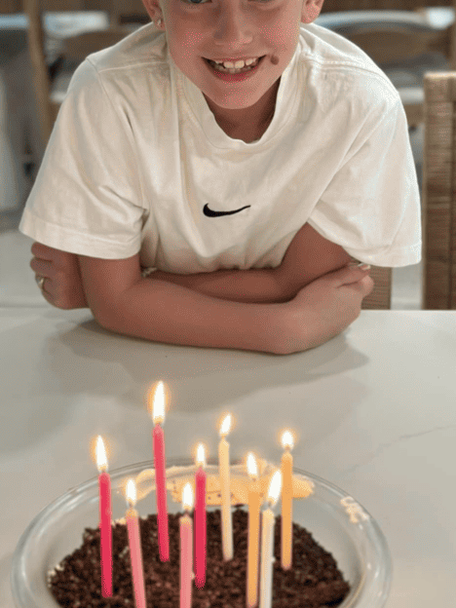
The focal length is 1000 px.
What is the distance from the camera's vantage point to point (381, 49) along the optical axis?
8.70 ft

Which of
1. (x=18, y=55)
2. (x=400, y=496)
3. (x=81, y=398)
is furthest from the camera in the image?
(x=18, y=55)

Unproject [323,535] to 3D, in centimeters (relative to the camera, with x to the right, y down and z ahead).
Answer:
(6, 14, 63)

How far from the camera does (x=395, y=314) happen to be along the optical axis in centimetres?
103

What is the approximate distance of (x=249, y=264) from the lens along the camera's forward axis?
45.7 inches

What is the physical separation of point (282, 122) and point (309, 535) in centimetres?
54

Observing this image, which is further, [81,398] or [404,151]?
[404,151]

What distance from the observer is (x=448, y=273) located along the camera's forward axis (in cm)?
143

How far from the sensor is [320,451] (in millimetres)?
801

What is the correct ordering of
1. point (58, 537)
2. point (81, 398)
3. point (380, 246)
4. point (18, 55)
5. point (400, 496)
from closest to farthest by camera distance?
point (58, 537), point (400, 496), point (81, 398), point (380, 246), point (18, 55)

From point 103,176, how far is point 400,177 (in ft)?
1.05

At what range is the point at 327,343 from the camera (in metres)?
0.97

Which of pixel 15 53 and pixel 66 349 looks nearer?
pixel 66 349

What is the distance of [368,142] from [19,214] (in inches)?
92.2

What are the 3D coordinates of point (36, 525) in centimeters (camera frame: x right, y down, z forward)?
(-12, 13, 61)

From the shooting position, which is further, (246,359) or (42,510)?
(246,359)

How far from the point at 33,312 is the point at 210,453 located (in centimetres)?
32

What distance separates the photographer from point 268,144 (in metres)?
1.06

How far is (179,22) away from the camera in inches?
37.3

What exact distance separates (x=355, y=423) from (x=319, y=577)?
0.86ft

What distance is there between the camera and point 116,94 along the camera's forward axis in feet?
3.39

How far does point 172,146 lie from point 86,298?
0.20 meters

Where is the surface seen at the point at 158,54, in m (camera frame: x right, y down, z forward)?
(-0.07, -0.27, 1.06)
